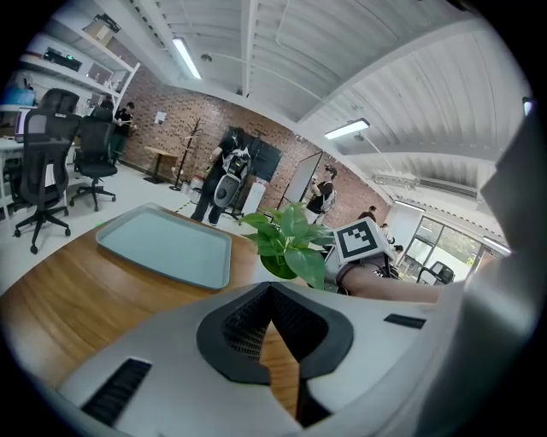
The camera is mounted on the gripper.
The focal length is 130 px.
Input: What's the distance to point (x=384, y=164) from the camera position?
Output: 280.4 centimetres.
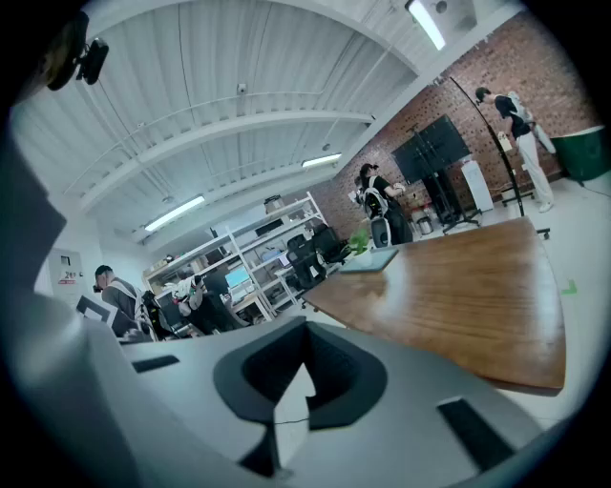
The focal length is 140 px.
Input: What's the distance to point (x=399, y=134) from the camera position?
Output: 240.0 centimetres.
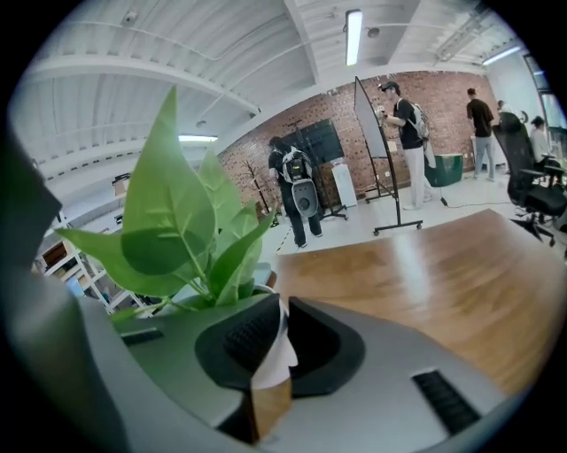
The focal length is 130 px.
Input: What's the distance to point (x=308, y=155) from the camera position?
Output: 206.2 centimetres.
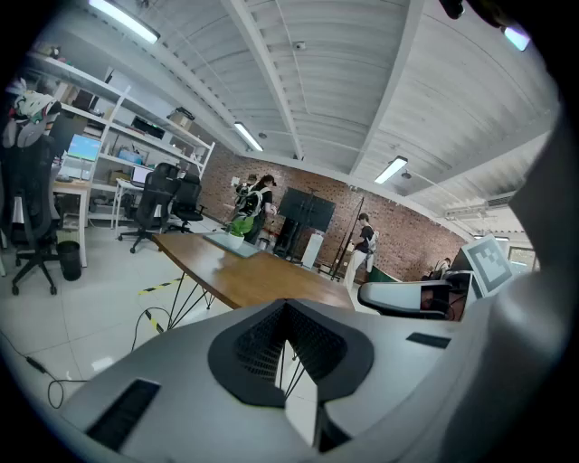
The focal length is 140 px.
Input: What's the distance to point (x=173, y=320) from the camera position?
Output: 78.0 centimetres.
